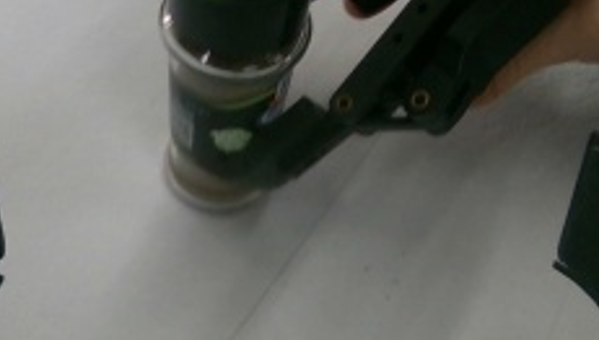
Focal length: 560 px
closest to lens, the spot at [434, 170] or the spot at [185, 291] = The spot at [185, 291]
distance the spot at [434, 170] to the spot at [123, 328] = 13.9 centimeters
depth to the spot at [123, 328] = 18.1 centimeters
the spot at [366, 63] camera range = 16.6 centimeters
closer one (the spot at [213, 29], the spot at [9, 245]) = The spot at [213, 29]
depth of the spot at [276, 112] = 17.3 centimeters
